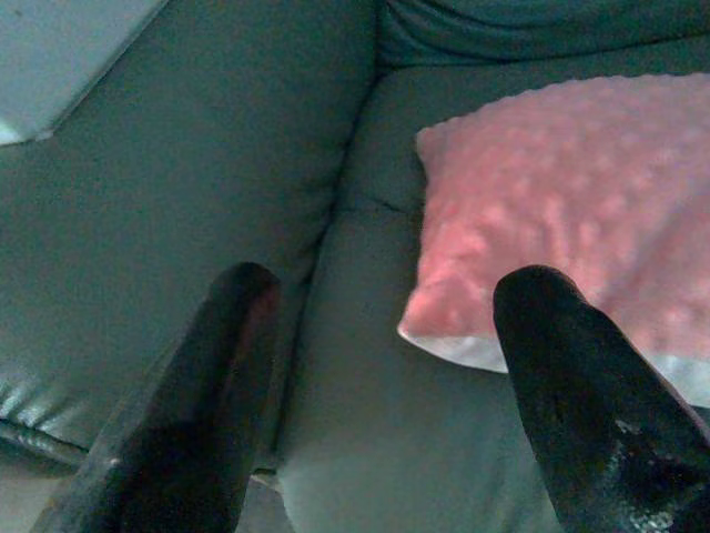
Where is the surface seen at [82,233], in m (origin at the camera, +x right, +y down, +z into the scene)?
(-0.138, -0.017, 0.224)

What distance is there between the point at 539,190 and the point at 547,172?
0.01 metres

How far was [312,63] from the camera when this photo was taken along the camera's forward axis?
380mm

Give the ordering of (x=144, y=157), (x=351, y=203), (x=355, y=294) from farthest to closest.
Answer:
1. (x=351, y=203)
2. (x=355, y=294)
3. (x=144, y=157)

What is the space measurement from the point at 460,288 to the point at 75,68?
28.4 cm

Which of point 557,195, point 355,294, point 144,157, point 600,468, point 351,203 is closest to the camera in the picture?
point 600,468

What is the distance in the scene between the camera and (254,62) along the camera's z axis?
330 mm

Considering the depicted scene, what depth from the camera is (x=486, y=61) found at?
508 millimetres

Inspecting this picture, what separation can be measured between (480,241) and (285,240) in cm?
14.3

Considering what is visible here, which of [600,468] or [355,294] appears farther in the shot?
[355,294]

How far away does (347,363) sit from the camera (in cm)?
27.4

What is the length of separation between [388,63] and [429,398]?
415 millimetres

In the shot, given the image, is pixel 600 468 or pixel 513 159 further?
pixel 513 159

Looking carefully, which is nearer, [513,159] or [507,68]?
[513,159]

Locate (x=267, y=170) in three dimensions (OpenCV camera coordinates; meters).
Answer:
(-0.061, -0.064, 0.301)

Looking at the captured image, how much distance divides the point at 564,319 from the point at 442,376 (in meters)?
0.19

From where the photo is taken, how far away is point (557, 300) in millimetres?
83

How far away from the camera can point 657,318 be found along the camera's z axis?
7.25 inches

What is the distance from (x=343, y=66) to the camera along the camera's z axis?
0.43m

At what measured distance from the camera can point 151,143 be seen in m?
0.26

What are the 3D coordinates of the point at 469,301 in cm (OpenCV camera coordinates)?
(4.7, 1.5, 19.1)

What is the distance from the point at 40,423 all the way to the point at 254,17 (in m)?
0.32

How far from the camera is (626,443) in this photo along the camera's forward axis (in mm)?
57
